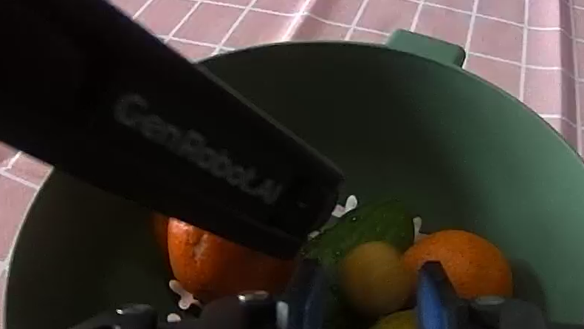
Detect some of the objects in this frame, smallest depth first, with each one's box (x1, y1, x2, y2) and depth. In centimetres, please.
1. small round brown fruit: [338, 241, 417, 319]; 18.3 cm
2. orange fruit: [402, 230, 512, 299]; 19.0 cm

